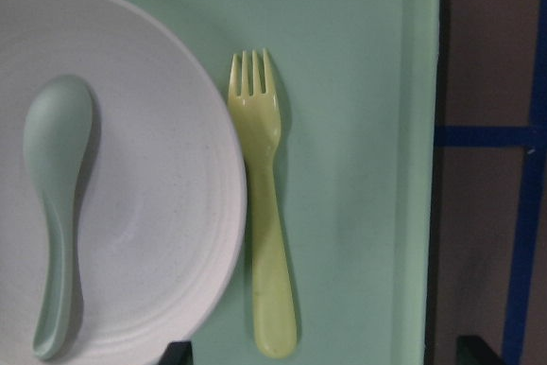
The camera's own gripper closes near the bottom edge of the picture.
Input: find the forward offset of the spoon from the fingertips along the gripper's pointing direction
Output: The spoon: 6.5 cm.
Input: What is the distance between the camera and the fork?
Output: Somewhere near 21.2 cm.
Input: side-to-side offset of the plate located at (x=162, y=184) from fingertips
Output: Around 7.8 cm to the left.
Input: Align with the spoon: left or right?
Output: Left, as far as I can tell.
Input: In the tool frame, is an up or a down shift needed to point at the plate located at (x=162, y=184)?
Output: Shift up.
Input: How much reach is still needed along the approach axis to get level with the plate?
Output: Close to 6.9 cm.
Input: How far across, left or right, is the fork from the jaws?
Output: Something like 2.9 cm to the left.
